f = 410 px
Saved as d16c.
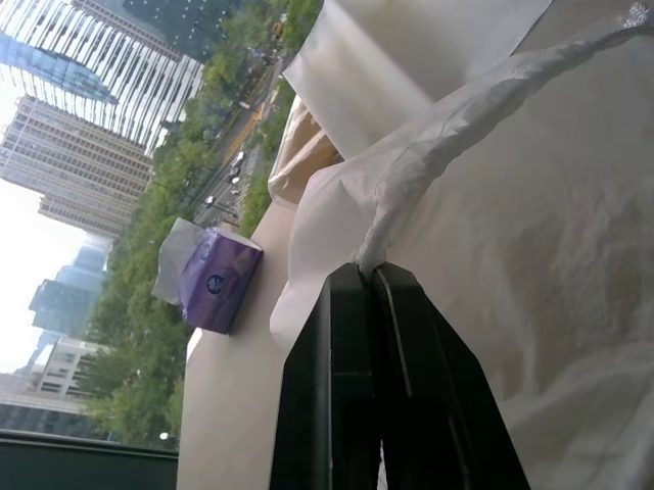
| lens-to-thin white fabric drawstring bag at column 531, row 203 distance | 19.5 centimetres |
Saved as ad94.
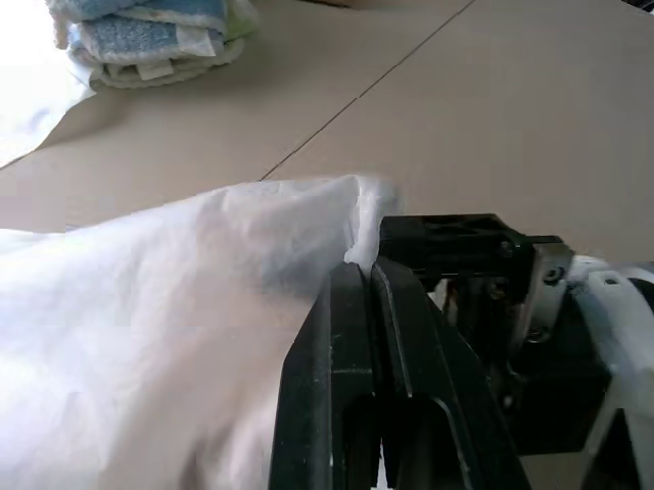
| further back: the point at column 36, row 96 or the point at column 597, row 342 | the point at column 36, row 96 |
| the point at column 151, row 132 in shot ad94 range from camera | 28.2 centimetres |
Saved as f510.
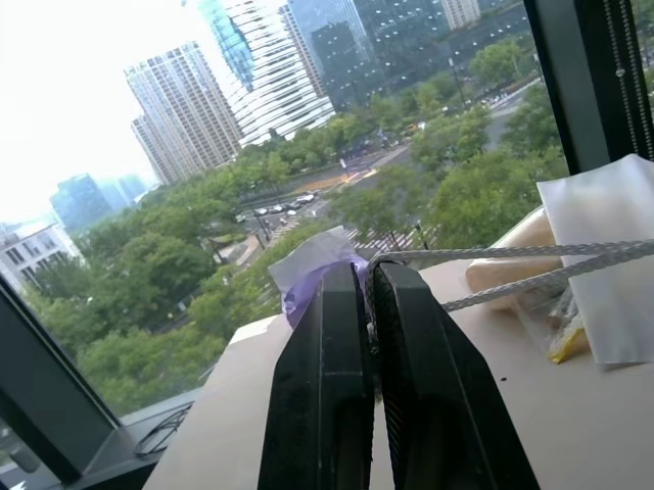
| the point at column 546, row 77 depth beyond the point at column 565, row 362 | 33.9 centimetres |
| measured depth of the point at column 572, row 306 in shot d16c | 16.0 centimetres |
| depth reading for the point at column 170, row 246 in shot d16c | 49.0 centimetres |
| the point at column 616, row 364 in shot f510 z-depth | 26.1 centimetres |
